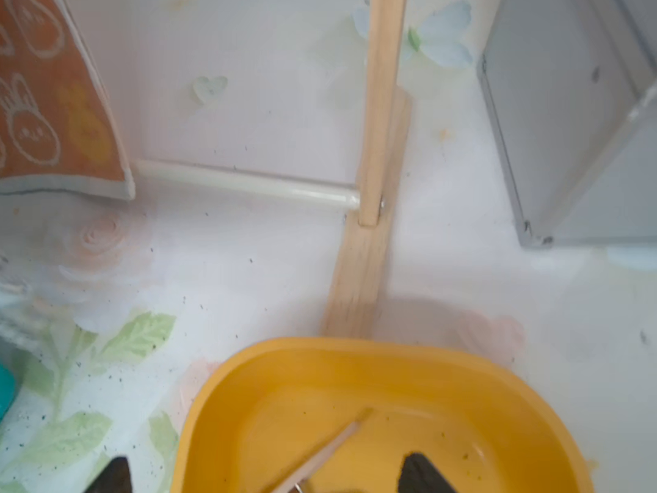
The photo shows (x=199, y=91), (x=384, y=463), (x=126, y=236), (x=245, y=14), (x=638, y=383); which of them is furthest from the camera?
(x=245, y=14)

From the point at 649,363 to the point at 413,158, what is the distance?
0.176 m

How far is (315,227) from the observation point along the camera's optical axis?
295mm

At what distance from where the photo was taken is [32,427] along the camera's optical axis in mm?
237

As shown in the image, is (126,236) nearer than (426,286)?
No

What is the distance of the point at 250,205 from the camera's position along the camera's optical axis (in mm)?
305

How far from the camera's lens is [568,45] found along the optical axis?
0.228 m

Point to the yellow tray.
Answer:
(356,347)

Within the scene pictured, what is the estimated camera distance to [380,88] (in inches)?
7.47

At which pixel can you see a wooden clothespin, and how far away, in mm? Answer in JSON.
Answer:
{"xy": [309, 469], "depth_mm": 218}

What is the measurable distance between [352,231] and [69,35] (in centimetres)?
21.1

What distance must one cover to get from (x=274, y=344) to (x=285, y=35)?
12.11 inches

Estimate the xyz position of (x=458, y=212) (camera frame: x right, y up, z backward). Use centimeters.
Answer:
(8.6, 2.2, -29.8)

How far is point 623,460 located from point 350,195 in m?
0.193

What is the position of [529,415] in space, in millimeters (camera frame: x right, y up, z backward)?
(82, -66, -189)

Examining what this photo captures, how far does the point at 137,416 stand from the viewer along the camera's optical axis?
0.788 feet

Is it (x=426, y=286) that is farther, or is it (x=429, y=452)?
(x=426, y=286)

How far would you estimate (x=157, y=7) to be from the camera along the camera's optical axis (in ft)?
1.384

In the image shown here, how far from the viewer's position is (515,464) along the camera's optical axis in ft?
0.685
